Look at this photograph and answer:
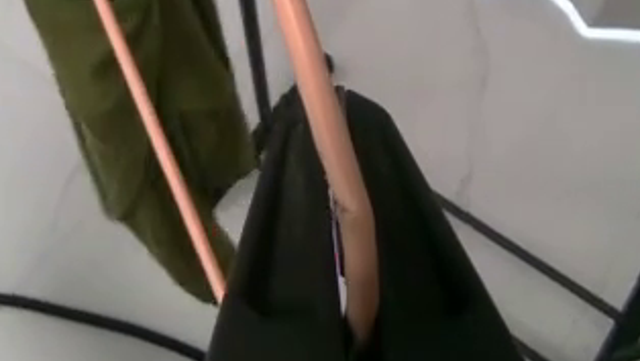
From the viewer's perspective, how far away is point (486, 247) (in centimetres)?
120.6

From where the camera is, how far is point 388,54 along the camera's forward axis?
4.500 ft

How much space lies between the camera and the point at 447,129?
1.302 m

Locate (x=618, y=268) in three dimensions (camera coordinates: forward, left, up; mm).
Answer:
(1195, -520, -151)

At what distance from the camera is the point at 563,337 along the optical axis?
1.148 m

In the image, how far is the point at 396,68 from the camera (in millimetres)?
1358

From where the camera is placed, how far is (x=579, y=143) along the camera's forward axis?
1288 mm

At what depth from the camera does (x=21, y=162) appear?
1.288m

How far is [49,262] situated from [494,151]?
0.866 m

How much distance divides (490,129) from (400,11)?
0.327 m

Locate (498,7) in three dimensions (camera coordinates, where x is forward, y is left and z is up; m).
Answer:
(1.412, -0.382, 0.373)

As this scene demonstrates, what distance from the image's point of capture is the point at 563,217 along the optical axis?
123.2 centimetres

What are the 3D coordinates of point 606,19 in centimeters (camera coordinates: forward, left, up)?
(135.6, -58.3, 33.0)

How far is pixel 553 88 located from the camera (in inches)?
52.58

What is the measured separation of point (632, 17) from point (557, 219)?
44.9 cm
